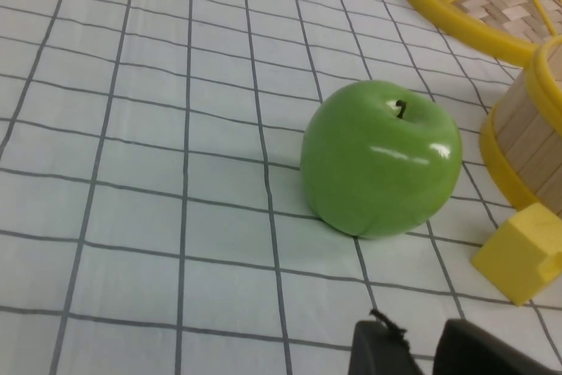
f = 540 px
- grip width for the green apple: 0.077 metres.
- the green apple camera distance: 0.254 metres.
